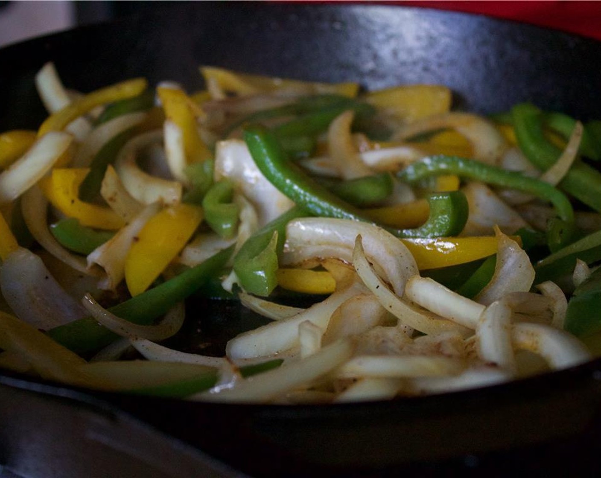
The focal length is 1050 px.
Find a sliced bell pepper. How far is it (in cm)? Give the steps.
Location: (269, 83)
Opposite edges: (202, 76), (357, 90)
Size in pixels = √((357 - 202)² + (90 - 76)²) = 156 px
True size ≈ 7.8 cm
Depth = focal length × true size / size in pixels = 1050 × 7.8 / 156 = 52.5 cm
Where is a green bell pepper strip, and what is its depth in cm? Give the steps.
Location: (332, 204)
Opposite edges: (255, 161), (460, 229)
Size in pixels = √((460 - 255)² + (229 - 161)²) = 216 px
True size ≈ 8.6 cm
Depth = focal length × true size / size in pixels = 1050 × 8.6 / 216 = 41.8 cm
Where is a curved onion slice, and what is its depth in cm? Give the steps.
Location: (285, 376)
Opposite edges: (192, 398), (352, 351)
Size in pixels = √((352 - 192)² + (398 - 351)²) = 167 px
True size ≈ 5.1 cm
Depth = focal length × true size / size in pixels = 1050 × 5.1 / 167 = 32.1 cm
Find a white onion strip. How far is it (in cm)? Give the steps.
Location: (397, 303)
Opposite edges: (353, 262), (465, 334)
Size in pixels = √((465 - 353)² + (334 - 262)²) = 133 px
True size ≈ 4.6 cm
Depth = focal length × true size / size in pixels = 1050 × 4.6 / 133 = 36.3 cm
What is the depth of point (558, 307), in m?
0.36
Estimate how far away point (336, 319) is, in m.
0.36
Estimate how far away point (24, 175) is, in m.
0.43
